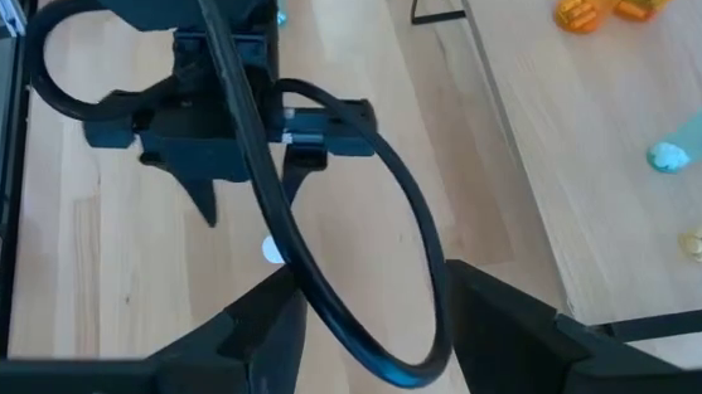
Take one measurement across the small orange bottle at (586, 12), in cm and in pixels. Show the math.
True span ≈ 4.0 cm
Endpoints: (555, 12), (610, 12)
Span in pixels = 610 − 555 = 55 px
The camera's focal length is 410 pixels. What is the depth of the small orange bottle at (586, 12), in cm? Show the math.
Depth = focal length × true span / span in pixels = 410 × 4.0 / 55 = 29.8 cm
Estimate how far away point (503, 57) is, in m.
0.32
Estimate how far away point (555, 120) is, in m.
0.29
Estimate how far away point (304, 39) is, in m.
0.52
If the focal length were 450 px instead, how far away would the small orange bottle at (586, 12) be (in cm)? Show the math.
Depth = focal length × true span / span in pixels = 450 × 4.0 / 55 = 32.7 cm
